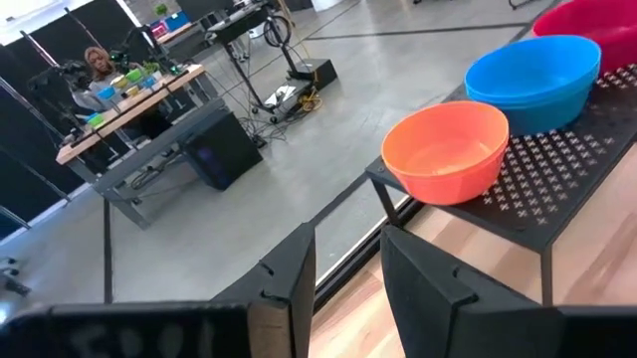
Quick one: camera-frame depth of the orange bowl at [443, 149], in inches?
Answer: 14.3 in
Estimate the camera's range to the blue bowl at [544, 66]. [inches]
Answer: 14.2 in
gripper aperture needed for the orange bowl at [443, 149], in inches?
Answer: 4.4 in
